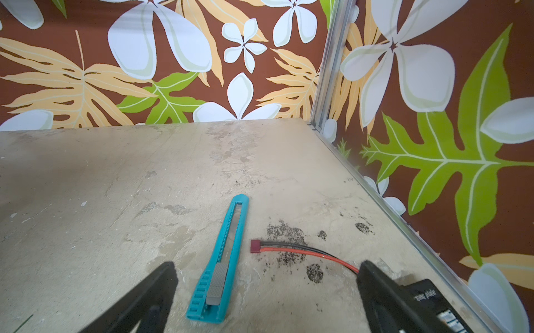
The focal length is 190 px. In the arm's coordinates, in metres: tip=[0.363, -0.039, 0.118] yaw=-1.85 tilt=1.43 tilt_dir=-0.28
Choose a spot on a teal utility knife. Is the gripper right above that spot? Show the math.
Teal utility knife: at (222, 259)
Spot straight below the gripper: below the image
Gap right in the image ≈ -0.043 m
Gap up in the image ≈ 0.063 m
Image right, in the arm's axes = (cos(yaw), sin(yaw)) = (cos(-1.85), sin(-1.85)) = (-0.276, -0.961)
Image up, in the arm's axes = (-sin(yaw), cos(yaw)) = (0.961, -0.276)
Move = gap right × image right + gap up × image up = -0.043 × (-0.276, -0.961) + 0.063 × (0.961, -0.276) = (0.072, 0.024) m
Goal = tip + move = (0.363, -0.039) + (0.072, 0.024) = (0.435, -0.015) m
Length of the move = √(0.072² + 0.024²) = 0.076 m
Lined up (within 0.02 m)? 0.076 ≥ 0.02, so no
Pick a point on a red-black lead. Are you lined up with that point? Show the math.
Red-black lead: at (293, 248)
Spot straight below the gripper: below the image
Gap right in the image ≈ 0.037 m
Gap up in the image ≈ 0.081 m
Image right, in the arm's axes = (cos(yaw), sin(yaw)) = (cos(-1.85), sin(-1.85)) = (-0.276, -0.961)
Image up, in the arm's axes = (-sin(yaw), cos(yaw)) = (0.961, -0.276)
Move = gap right × image right + gap up × image up = 0.037 × (-0.276, -0.961) + 0.081 × (0.961, -0.276) = (0.068, -0.058) m
Goal = tip + move = (0.363, -0.039) + (0.068, -0.058) = (0.431, -0.097) m
Length of the move = √(0.068² + (-0.058)²) = 0.089 m
Lined up (within 0.02 m)? 0.089 ≥ 0.02, so no
